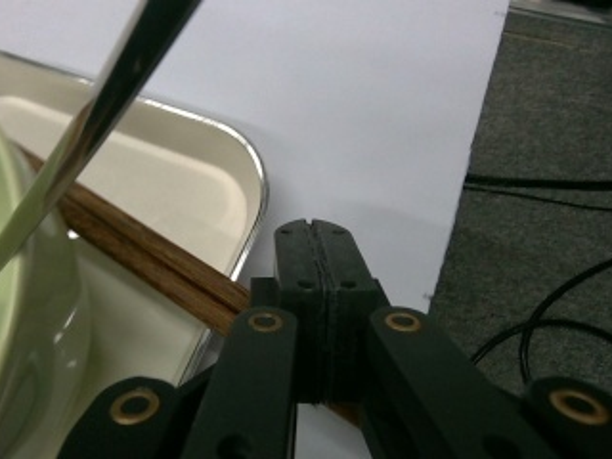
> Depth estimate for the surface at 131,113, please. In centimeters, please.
14.5 centimeters
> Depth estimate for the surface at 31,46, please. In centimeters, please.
17.2 centimeters
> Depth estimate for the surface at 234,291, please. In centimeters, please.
12.0 centimeters
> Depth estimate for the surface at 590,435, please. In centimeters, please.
5.0 centimeters
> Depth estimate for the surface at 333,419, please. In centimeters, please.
11.3 centimeters
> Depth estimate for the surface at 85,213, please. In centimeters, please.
12.9 centimeters
